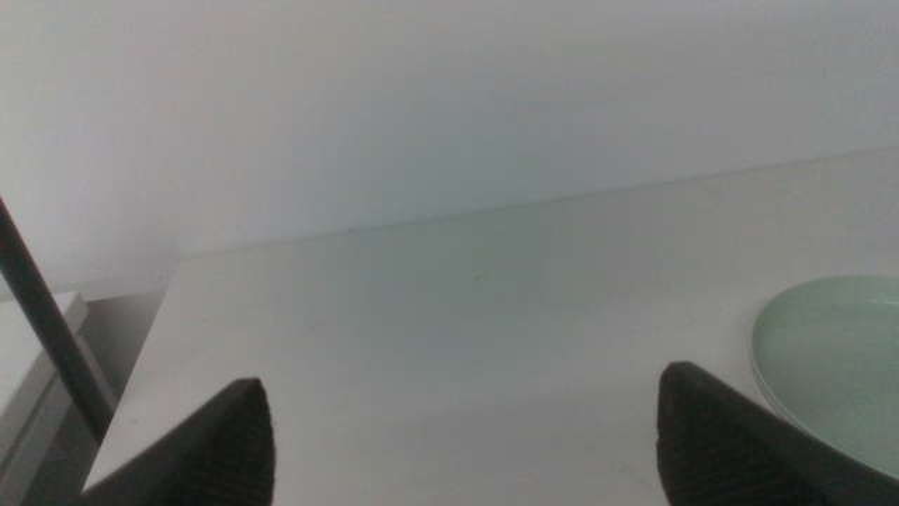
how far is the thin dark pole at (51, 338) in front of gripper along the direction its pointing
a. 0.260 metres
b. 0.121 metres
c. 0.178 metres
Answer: a.
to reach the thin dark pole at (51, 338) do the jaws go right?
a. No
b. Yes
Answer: a.
